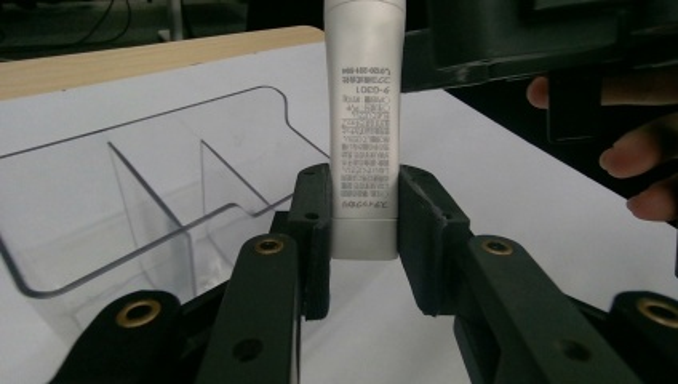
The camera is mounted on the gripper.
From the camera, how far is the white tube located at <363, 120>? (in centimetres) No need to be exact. I'd say 9 cm.
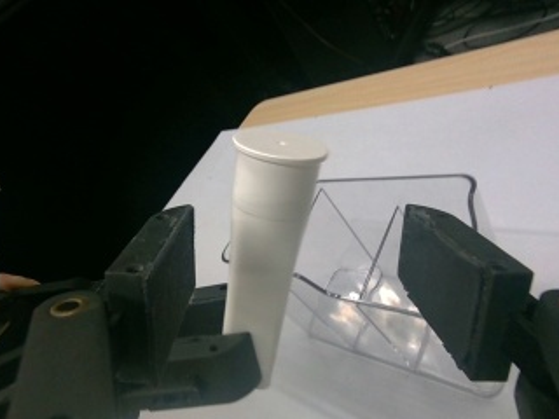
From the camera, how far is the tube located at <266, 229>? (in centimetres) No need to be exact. I'd say 10 cm.
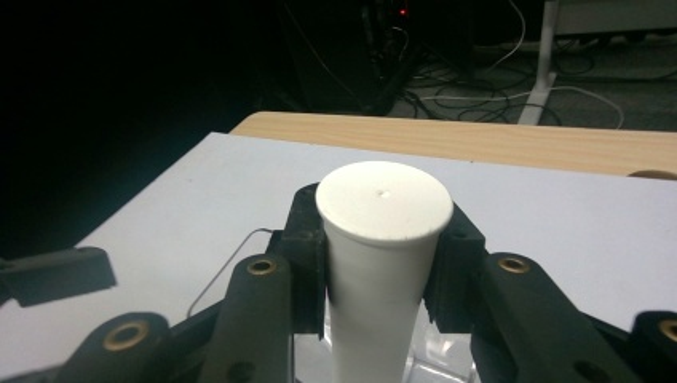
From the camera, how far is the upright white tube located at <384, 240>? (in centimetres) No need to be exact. I'd say 7 cm.
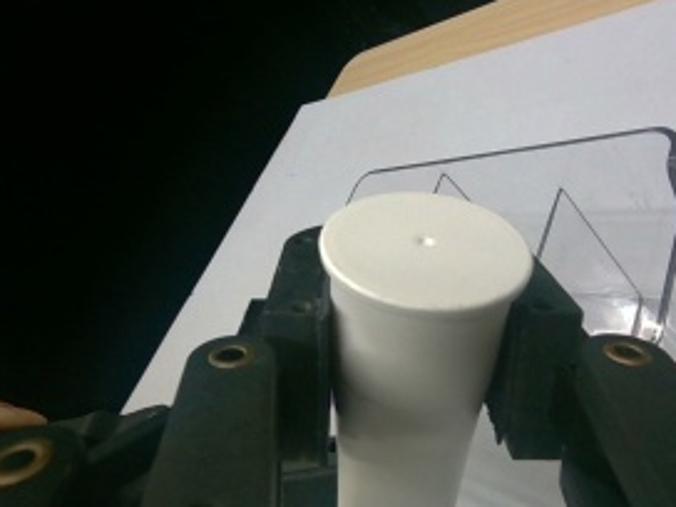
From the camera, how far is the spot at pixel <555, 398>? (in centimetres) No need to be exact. I'd say 8 cm.
